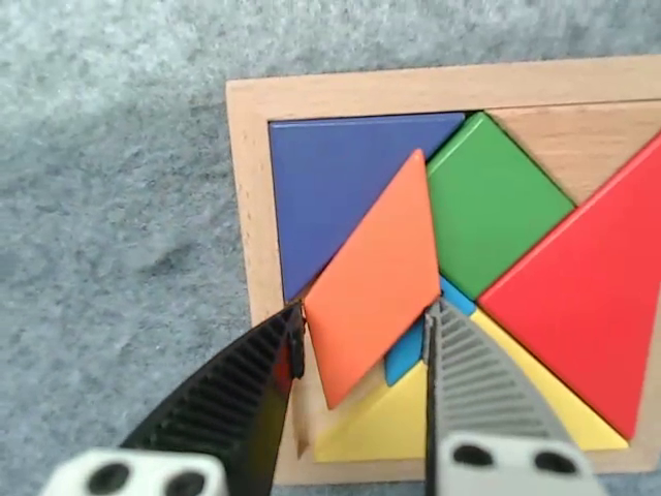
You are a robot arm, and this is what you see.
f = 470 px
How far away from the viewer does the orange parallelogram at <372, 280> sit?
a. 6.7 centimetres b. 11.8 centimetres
b. 11.8 centimetres
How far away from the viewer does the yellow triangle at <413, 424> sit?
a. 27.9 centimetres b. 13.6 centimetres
b. 13.6 centimetres
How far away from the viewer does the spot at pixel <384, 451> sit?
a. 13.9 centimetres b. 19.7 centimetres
a. 13.9 centimetres
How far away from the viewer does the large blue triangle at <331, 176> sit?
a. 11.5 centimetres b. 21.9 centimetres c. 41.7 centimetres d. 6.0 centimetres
a. 11.5 centimetres
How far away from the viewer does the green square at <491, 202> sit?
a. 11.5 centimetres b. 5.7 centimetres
a. 11.5 centimetres
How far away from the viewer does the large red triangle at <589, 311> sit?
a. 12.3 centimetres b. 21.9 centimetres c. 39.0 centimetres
a. 12.3 centimetres
